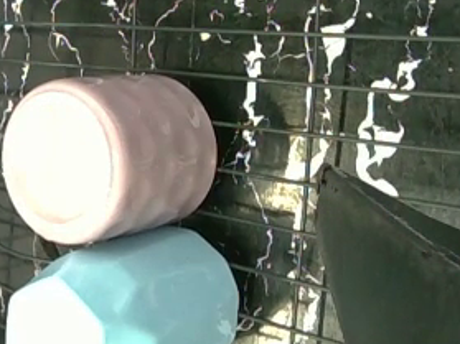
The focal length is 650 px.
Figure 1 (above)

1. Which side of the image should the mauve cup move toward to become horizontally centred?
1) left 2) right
2
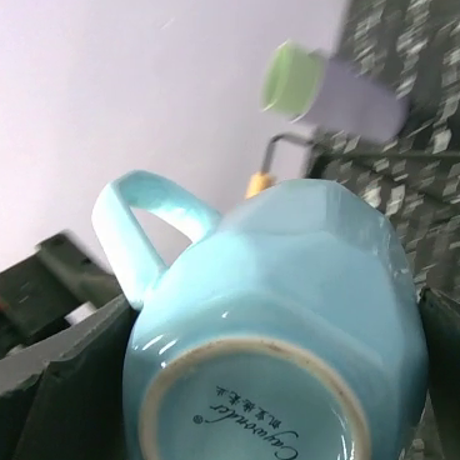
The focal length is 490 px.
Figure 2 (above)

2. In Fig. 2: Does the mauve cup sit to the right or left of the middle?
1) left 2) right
2
